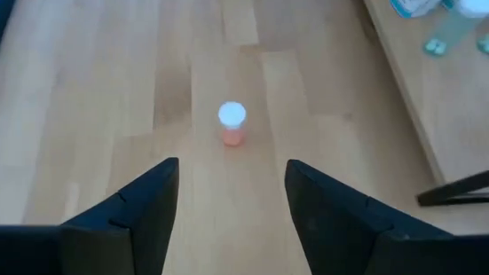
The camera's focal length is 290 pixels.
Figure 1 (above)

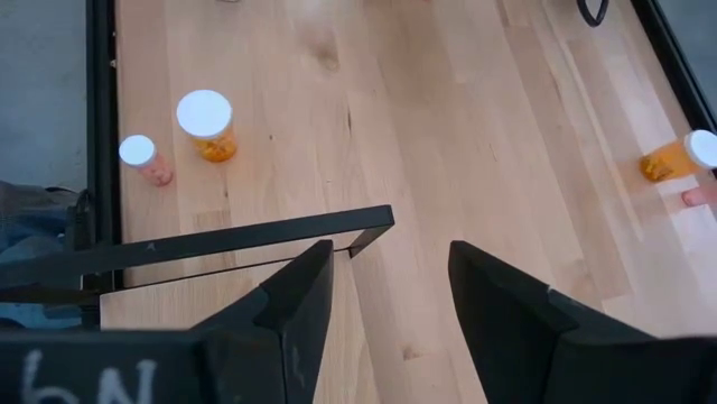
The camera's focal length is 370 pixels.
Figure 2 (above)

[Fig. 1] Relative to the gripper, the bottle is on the right.
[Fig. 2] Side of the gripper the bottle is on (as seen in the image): left
